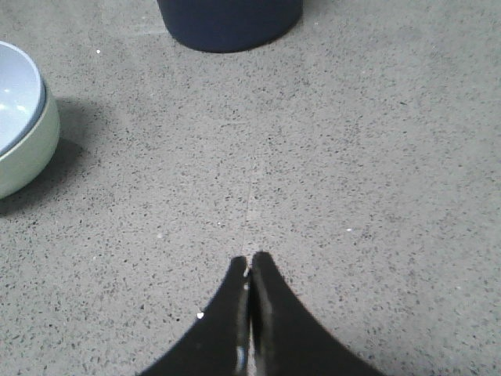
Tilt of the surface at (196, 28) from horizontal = 89°
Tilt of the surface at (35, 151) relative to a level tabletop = 76°
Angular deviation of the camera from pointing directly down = 37°
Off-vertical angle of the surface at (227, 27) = 0°
